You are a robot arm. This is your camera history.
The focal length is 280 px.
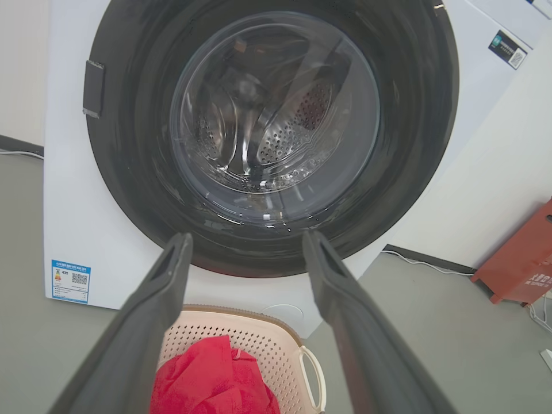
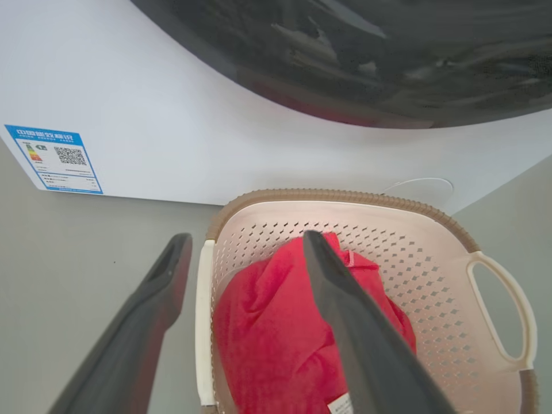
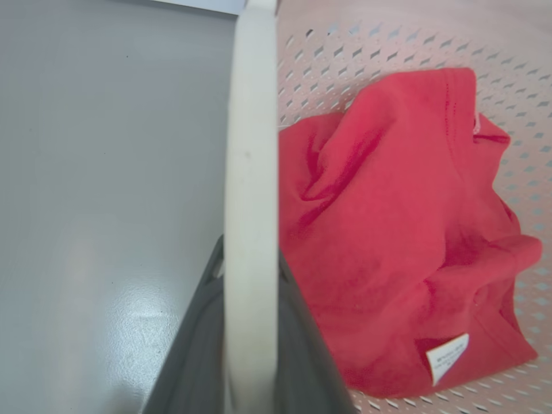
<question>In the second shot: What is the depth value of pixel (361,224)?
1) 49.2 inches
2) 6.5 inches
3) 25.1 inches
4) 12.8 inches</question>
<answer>4)</answer>
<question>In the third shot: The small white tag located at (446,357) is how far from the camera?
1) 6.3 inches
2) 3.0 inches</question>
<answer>1)</answer>
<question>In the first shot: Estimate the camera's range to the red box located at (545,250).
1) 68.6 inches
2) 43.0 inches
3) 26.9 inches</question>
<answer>2)</answer>
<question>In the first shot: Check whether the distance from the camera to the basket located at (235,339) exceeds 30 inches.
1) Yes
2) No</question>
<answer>2)</answer>
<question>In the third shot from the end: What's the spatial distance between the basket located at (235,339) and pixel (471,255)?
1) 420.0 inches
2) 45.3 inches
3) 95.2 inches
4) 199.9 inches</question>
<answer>2)</answer>
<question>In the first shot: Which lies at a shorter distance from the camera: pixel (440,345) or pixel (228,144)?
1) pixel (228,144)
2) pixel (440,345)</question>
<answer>1)</answer>
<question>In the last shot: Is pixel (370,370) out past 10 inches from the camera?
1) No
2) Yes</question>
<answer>1)</answer>
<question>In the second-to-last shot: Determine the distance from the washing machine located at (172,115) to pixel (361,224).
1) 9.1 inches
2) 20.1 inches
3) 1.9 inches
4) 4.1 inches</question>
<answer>1)</answer>
